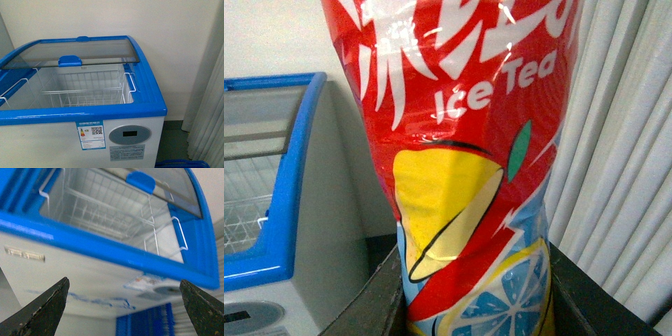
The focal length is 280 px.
<question>Please tell me the depth of the drink at (469,139) as seen from the camera. In cm, please. Roughly is fine. Format: JSON</question>
<answer>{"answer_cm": 6}</answer>
<question>Estimate how far the fridge at (287,203) lies from the drink at (469,139) in the physical scene. In cm, please. Roughly is fine. Format: JSON</question>
<answer>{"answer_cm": 38}</answer>
<question>For this image, determine the depth of the surface at (466,88). In cm, please. Roughly is fine. Format: JSON</question>
<answer>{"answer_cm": 6}</answer>
<question>Who is nearer to the camera, the surface at (402,278) or the surface at (597,260)? Format: JSON</question>
<answer>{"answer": "surface at (402,278)"}</answer>
<question>Distance of the surface at (402,278) relative to the surface at (225,86)? In cm, please. Roughly is fine. Format: JSON</question>
<answer>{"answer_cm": 83}</answer>
